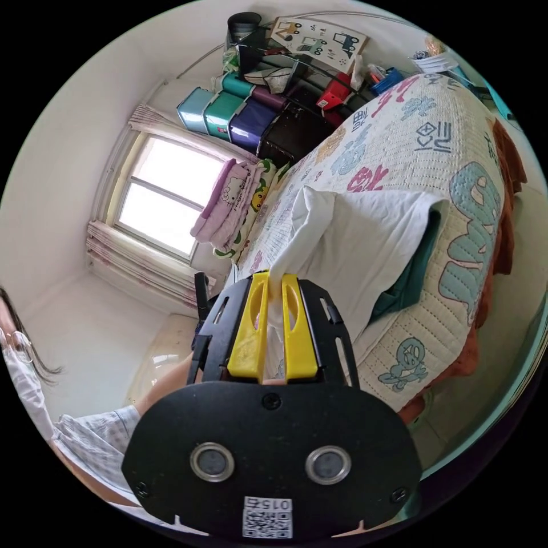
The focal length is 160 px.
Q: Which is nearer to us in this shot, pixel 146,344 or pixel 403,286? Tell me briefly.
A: Pixel 403,286 is closer to the camera.
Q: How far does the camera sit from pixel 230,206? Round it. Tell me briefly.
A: Somewhere near 5 ft.
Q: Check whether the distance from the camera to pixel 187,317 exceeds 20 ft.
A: Nope
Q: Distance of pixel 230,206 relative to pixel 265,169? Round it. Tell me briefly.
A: Around 2 ft, point to point.
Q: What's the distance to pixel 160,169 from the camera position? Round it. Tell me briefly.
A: I'd say 7 ft.
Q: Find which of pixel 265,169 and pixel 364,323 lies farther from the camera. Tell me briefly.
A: Looks like pixel 265,169.
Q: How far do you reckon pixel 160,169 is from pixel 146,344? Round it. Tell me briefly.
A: Around 10 ft.
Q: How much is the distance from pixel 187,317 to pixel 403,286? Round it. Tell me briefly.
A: About 10 ft apart.
